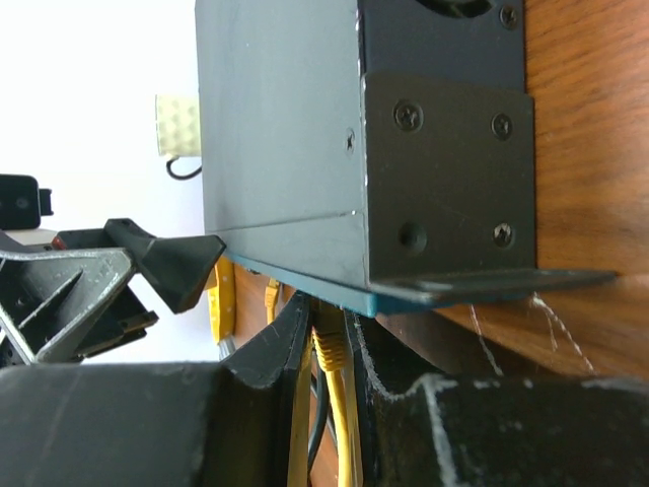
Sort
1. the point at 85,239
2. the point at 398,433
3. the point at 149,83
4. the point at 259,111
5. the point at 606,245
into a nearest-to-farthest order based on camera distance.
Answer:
1. the point at 398,433
2. the point at 606,245
3. the point at 259,111
4. the point at 85,239
5. the point at 149,83

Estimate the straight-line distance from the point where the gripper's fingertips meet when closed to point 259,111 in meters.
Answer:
0.080

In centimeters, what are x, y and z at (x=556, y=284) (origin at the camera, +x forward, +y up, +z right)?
(7.2, -0.6, 4.1)

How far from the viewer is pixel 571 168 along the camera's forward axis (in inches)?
3.24

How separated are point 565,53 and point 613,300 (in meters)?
0.051

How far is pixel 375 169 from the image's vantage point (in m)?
0.075

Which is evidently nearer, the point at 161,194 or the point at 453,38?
the point at 453,38

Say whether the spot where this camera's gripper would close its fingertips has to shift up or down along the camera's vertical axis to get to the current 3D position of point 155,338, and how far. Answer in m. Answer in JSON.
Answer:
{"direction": "down", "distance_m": 0.145}

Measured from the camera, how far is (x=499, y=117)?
0.086m

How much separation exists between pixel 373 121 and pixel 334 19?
1.11 inches

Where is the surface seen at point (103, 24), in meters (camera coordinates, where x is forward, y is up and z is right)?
(0.624, 0.356, -0.363)

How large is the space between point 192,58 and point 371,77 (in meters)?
0.719

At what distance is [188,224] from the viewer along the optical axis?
71.7 cm

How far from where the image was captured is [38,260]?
0.229 meters

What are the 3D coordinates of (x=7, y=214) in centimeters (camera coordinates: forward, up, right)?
(28.1, 2.5, -23.2)

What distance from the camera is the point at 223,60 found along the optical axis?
0.251 meters

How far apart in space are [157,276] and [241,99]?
0.557 feet

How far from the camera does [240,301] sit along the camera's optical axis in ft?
1.752

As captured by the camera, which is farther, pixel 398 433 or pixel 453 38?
pixel 453 38

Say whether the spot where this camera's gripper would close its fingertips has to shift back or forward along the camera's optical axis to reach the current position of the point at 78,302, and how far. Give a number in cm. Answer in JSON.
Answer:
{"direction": "forward", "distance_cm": 7.4}

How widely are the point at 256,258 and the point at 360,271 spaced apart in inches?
4.25

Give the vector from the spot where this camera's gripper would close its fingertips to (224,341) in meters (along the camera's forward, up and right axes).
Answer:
(0.548, -0.142, -0.188)

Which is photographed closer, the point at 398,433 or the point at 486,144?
the point at 398,433

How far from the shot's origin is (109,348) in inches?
10.53

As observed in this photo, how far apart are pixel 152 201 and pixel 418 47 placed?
0.696 m

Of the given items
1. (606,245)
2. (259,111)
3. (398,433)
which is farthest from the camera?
(259,111)

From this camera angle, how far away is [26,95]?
60.1cm
